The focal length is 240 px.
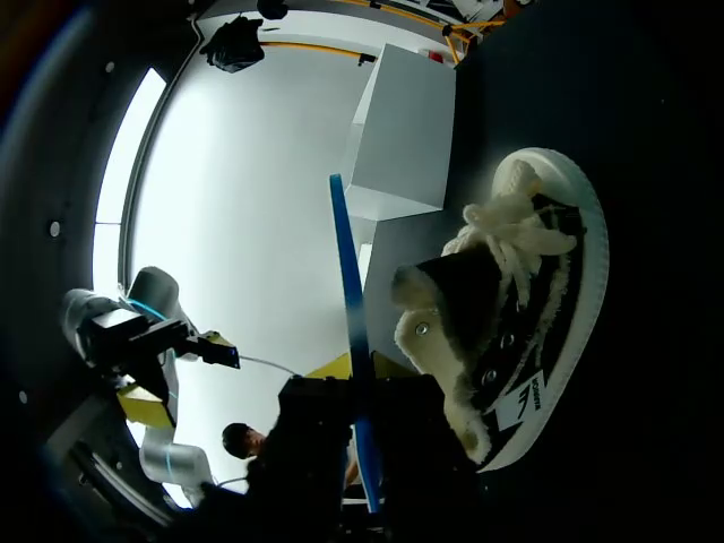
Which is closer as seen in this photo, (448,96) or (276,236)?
(448,96)

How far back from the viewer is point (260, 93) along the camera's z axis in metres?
1.240

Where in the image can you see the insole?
[347,284]

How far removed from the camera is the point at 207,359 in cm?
17.5

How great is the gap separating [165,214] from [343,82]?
160.5 centimetres

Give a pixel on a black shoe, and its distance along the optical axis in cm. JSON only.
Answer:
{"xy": [510, 295], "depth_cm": 9.5}

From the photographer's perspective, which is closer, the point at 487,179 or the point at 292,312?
the point at 487,179

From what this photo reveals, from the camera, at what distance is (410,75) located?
28.7cm

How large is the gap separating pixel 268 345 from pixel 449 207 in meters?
1.505

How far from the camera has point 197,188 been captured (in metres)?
1.244

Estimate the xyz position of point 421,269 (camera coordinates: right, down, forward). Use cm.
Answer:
(2.7, 0.0, 11.0)

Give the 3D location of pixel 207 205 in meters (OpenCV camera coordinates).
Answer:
(-1.025, -0.423, 1.279)

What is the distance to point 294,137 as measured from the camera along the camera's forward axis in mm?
1357

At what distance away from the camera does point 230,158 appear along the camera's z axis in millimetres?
1272

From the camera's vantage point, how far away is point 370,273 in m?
0.680

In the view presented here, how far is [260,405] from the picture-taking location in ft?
4.778

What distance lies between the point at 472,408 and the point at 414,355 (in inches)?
2.60

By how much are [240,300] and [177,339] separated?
4.495 feet

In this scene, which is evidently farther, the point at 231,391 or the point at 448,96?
the point at 231,391
